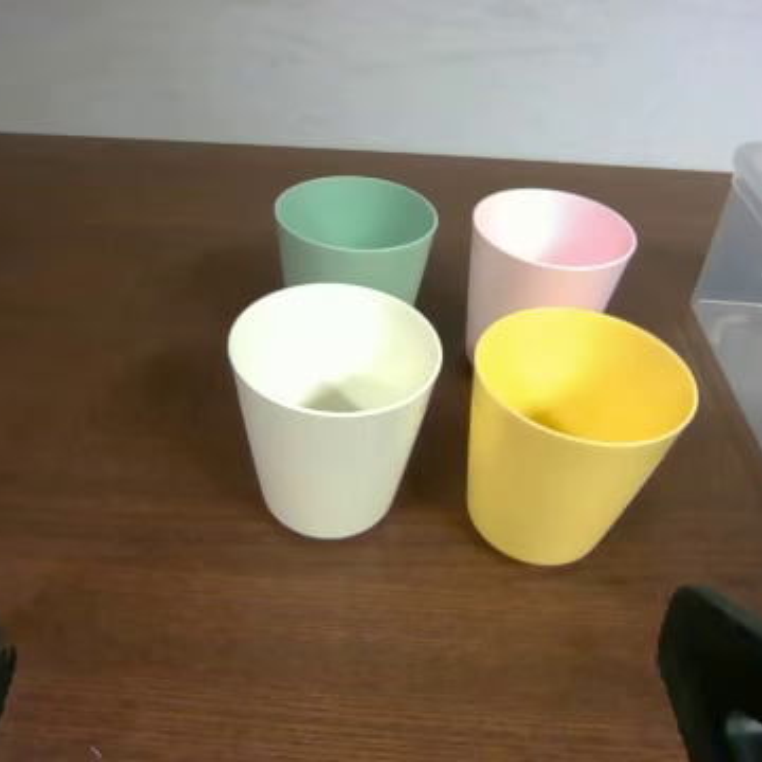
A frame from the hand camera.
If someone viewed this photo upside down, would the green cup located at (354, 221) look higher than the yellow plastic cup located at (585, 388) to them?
No.
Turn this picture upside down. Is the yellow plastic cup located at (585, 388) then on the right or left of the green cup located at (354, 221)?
Left.
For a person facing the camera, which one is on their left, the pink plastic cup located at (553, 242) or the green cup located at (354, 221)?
The pink plastic cup.
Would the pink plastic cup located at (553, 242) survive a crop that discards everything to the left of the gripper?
Yes.
